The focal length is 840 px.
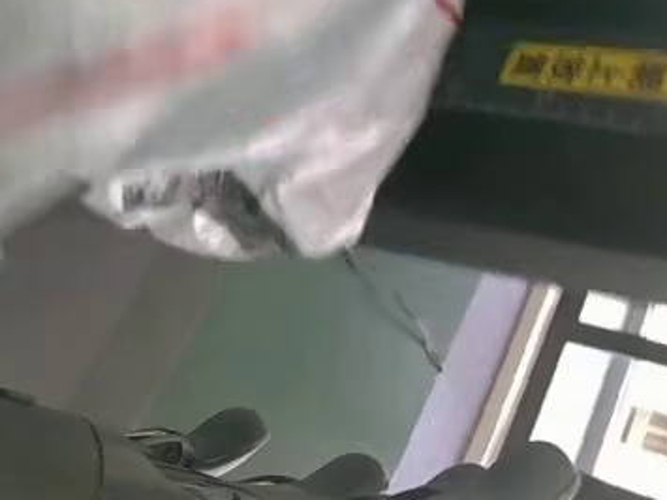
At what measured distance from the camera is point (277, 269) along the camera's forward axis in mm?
529

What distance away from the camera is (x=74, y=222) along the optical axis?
349 millimetres

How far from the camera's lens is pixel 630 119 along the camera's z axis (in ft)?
1.05

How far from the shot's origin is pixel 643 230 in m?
0.30
